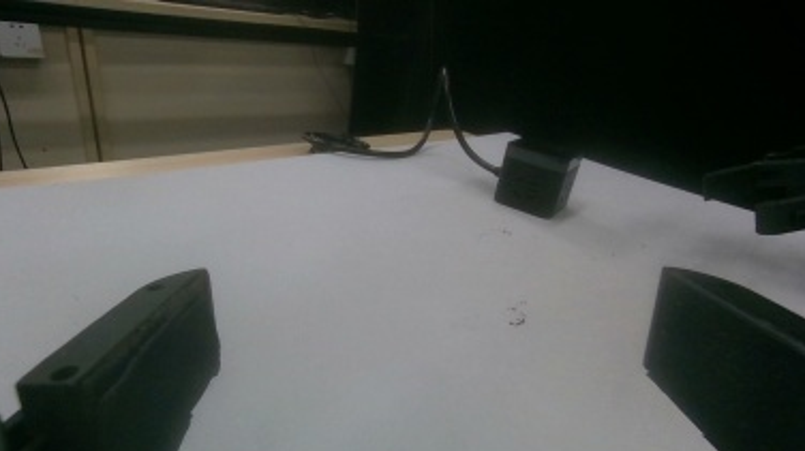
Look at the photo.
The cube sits 41.5 centimetres from the camera.
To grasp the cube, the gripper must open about 6.5 centimetres.
